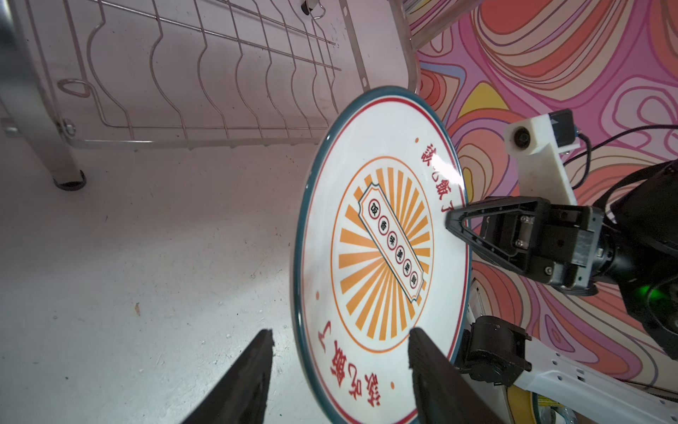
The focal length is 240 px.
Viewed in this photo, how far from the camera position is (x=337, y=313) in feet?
0.406

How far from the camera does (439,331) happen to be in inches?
7.72

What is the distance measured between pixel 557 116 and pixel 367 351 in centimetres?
25.0

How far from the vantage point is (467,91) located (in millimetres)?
633

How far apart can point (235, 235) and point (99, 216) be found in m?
0.104

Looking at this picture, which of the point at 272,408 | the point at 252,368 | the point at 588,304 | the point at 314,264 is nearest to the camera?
the point at 252,368

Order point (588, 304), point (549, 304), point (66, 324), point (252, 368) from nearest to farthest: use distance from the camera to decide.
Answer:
point (252, 368)
point (66, 324)
point (588, 304)
point (549, 304)

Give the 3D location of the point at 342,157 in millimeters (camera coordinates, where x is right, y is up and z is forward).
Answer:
(0, 24, 122)

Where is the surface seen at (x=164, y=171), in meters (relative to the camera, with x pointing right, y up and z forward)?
(-0.164, 0.032, 0.219)

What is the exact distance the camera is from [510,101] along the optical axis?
57.4 centimetres

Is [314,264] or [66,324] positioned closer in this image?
[314,264]

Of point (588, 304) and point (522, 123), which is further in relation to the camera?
point (588, 304)

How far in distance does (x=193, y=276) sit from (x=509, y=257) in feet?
0.952

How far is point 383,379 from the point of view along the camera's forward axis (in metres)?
0.143

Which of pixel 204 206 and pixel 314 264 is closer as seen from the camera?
pixel 314 264

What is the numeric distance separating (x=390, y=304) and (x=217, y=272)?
0.172m

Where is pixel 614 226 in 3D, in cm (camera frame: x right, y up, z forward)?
(26.3, -1.6, 22.8)

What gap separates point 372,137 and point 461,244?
0.148 meters

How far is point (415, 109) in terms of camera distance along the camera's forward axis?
0.536 feet

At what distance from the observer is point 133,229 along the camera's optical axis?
197mm

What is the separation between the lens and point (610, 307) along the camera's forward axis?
518mm

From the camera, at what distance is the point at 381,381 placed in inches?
5.56

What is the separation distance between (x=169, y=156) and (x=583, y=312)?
2.757 ft

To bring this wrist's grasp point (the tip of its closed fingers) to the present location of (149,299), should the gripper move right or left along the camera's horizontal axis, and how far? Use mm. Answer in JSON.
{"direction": "left", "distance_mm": 158}

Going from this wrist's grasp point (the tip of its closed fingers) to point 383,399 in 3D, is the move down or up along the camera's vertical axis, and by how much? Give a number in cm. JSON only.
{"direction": "down", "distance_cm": 5.2}

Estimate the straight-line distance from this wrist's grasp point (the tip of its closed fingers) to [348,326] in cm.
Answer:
3.8

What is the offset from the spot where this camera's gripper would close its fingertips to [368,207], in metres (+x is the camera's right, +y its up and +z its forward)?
(0.017, 0.052, 0.053)
